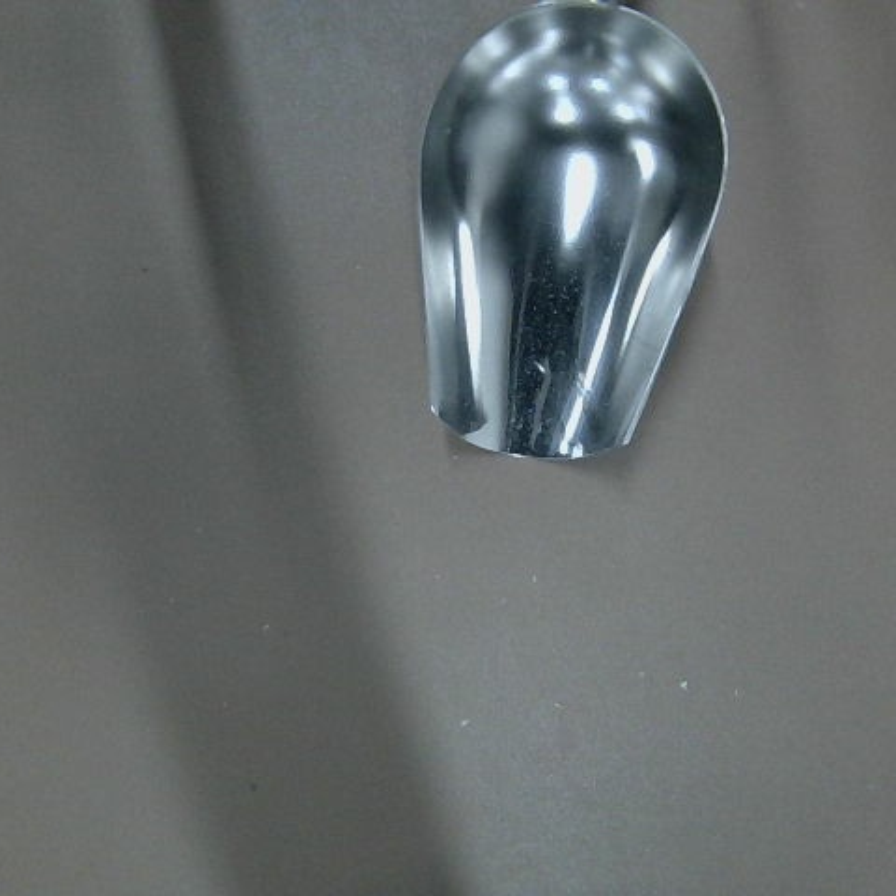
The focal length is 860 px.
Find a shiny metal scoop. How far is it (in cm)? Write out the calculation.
Position in the image: (575, 159)
Edges: (422, 230), (710, 230)
Apparent size = 710 - 422 = 288 px
Physical size ~ 9.3 cm
Depth = focal length * physical size / apparent size = 860 * 9.3 / 288 = 27.8 cm
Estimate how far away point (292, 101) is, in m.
0.306
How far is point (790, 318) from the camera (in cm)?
30.9
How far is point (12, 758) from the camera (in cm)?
32.3
